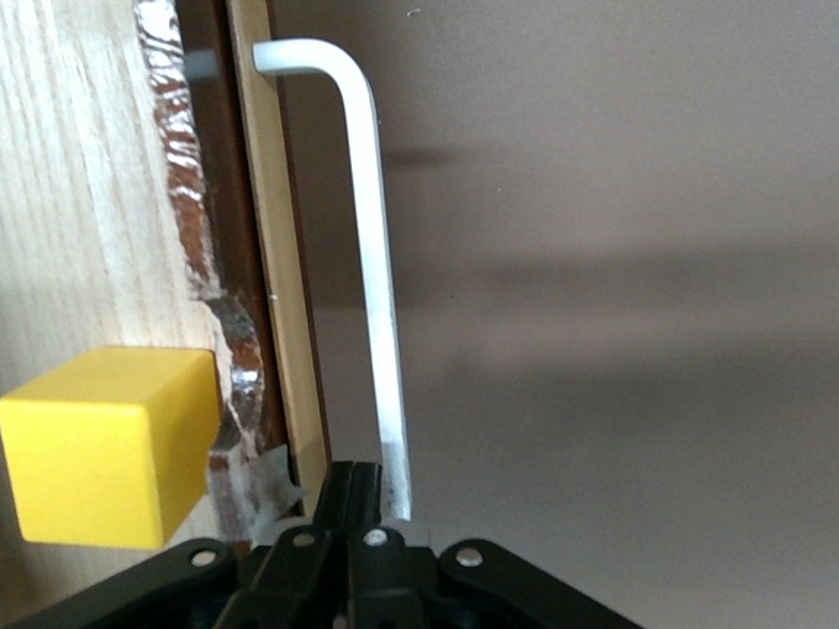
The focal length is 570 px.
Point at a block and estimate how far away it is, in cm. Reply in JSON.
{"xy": [110, 435], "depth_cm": 16.1}
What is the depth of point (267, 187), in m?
0.142
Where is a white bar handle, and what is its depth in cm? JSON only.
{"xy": [298, 56], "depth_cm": 13.6}
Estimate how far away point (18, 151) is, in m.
0.188
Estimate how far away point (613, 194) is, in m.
0.286
